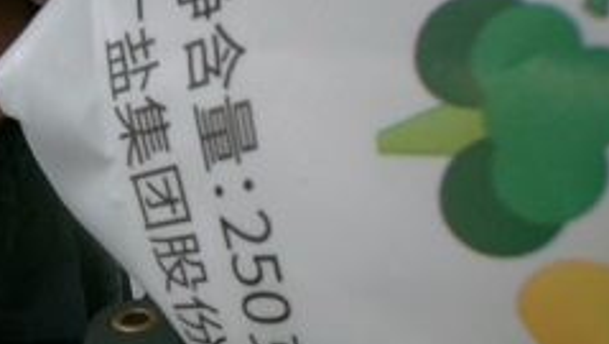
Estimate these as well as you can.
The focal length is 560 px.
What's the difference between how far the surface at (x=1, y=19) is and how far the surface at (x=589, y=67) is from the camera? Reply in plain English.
by 86 mm

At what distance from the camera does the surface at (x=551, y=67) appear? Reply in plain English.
Close to 48 mm.

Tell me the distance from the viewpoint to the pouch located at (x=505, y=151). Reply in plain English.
Approximately 50 mm.

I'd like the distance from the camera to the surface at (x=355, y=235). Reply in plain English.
Roughly 56 mm from the viewpoint.

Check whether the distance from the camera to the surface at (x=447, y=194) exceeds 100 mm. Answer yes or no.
No

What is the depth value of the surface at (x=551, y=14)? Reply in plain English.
Around 47 mm.

